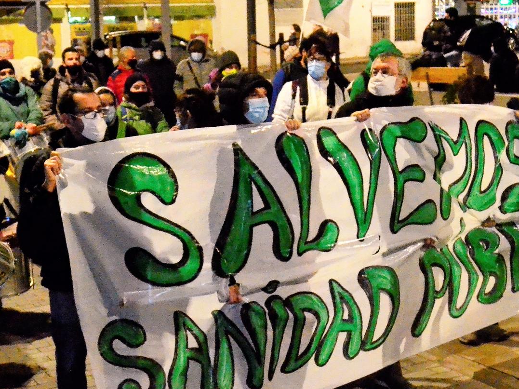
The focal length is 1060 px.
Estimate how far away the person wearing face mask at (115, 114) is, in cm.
550.8
